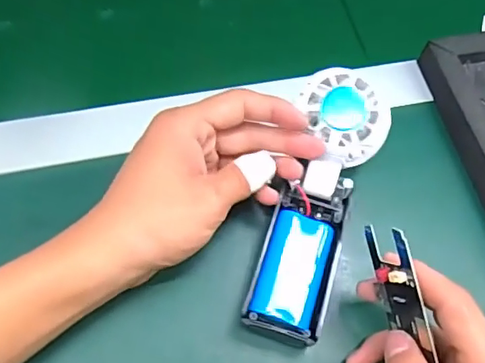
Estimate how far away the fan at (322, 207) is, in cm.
31.2
